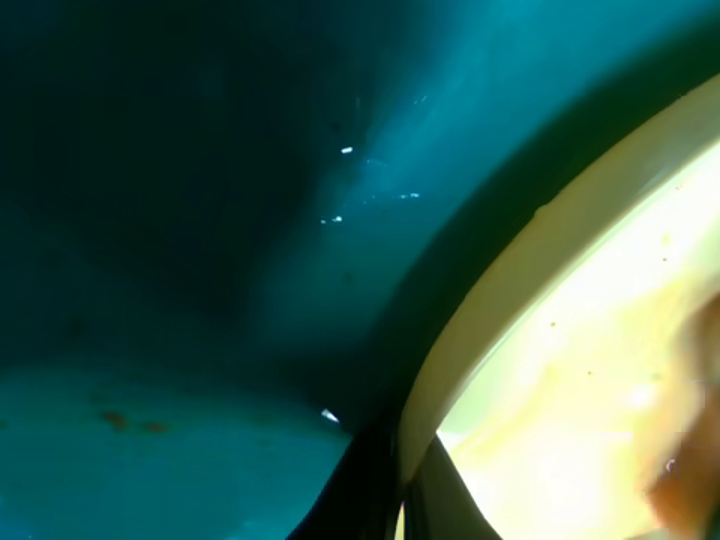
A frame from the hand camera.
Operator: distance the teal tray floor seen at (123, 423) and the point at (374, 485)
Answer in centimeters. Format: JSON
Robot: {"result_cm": 4.5}
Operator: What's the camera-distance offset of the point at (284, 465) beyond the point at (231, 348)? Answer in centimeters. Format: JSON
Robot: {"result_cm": 2.0}
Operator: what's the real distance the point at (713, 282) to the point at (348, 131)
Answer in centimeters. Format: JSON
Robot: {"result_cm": 8.0}
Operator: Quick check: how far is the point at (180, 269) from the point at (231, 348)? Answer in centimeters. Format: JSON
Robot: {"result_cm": 1.7}
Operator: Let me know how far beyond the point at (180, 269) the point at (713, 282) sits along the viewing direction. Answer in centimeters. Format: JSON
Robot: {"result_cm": 2.2}
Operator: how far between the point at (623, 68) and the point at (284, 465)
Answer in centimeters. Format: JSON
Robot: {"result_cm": 9.2}
